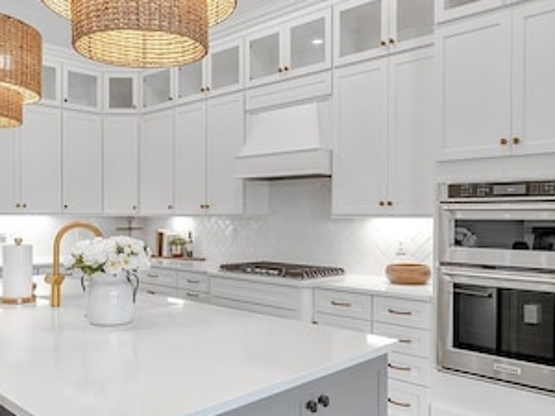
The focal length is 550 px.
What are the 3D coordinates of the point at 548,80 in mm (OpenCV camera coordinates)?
(1272, -598, 2710)

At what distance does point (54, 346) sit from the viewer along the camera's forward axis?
1.74m

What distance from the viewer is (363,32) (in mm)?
3691

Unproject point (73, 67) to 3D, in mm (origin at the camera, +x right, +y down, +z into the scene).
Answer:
(-1944, -1324, 5122)

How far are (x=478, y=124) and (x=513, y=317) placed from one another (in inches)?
38.9

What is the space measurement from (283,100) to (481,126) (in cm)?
159

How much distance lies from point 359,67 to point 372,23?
290mm

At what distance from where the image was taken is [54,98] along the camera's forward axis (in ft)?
16.3

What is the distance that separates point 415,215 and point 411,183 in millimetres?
192

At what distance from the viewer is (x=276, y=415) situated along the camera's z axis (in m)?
1.49

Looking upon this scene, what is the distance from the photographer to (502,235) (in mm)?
2815

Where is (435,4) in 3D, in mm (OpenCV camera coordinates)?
(856, -1109, 3112)

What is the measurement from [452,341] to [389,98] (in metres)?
1.50

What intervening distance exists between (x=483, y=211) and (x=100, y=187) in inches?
146

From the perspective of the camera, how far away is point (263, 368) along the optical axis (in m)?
1.49

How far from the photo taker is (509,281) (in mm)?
2773

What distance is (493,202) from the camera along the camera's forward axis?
282cm

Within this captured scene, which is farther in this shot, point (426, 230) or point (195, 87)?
point (195, 87)

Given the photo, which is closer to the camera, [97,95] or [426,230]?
[426,230]

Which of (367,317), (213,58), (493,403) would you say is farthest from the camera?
(213,58)

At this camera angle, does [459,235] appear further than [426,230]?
No

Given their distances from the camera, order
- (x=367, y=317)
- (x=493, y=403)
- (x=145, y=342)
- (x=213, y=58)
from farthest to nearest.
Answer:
(x=213, y=58) → (x=367, y=317) → (x=493, y=403) → (x=145, y=342)

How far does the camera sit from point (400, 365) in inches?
126
